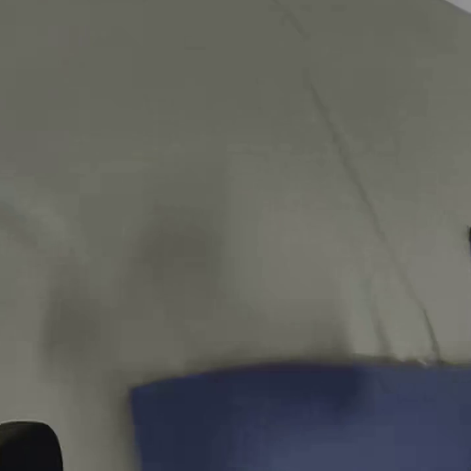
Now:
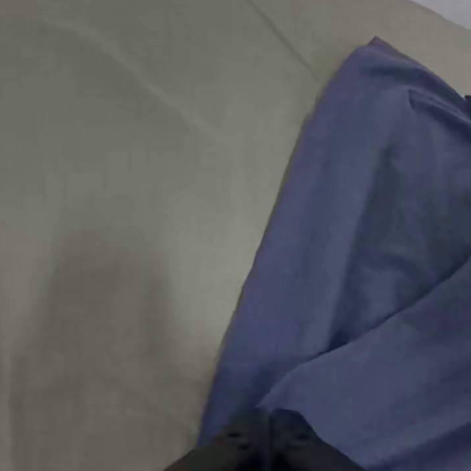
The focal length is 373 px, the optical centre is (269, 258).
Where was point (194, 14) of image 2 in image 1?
[244, 131]
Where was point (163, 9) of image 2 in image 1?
[203, 127]
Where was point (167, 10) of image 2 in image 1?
[208, 129]
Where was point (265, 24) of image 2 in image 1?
[338, 139]
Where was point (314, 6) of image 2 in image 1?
[399, 77]
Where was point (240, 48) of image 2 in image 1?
[304, 202]
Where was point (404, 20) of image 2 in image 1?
out of view
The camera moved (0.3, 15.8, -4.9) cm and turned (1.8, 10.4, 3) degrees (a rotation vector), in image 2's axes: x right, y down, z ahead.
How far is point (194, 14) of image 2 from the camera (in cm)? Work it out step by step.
Same point in image 1: (244, 131)
Lens distortion: too large to triangulate
Estimated depth ≈ 31.5 cm
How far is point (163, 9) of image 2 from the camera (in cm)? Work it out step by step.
Same point in image 1: (203, 127)
Lens distortion: too large to triangulate
Estimated depth ≈ 30.4 cm
